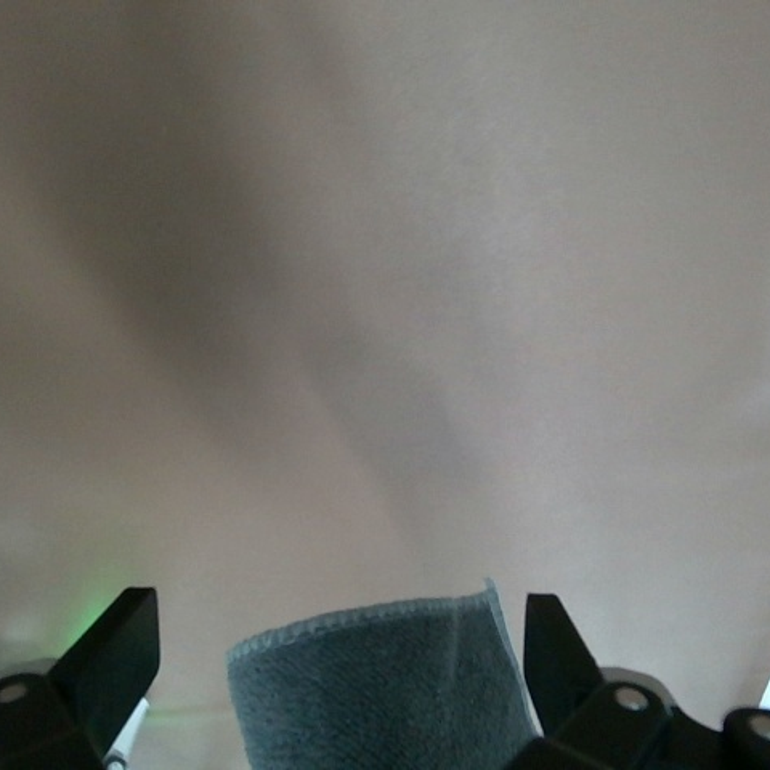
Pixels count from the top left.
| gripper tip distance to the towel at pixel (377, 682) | 0.022m |
